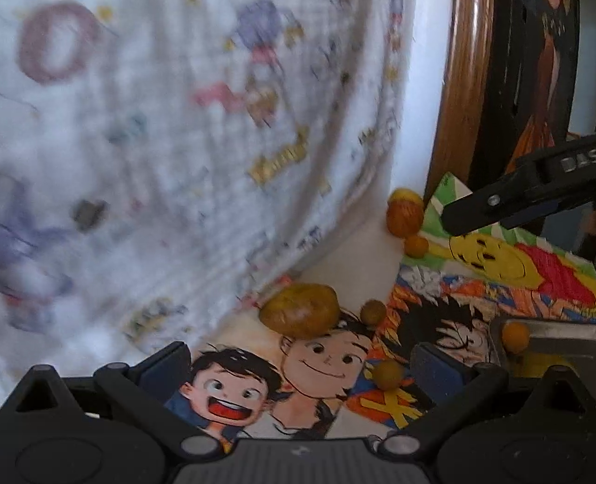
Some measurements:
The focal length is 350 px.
Question: Can you tell how far pixel (x=69, y=223) is from the camera? Roughly is fine.
Answer: 5 inches

Question: How far away does pixel (x=565, y=307) sit from the point where this was shot? Roughly is fine.
Answer: 14 inches

Question: How far away from the viewer does pixel (x=475, y=55) sit? Roughly is fine.
Answer: 18 inches

Question: how far is it pixel (x=475, y=55) to pixel (x=372, y=158)
Roughly is fine.
Answer: 12 inches

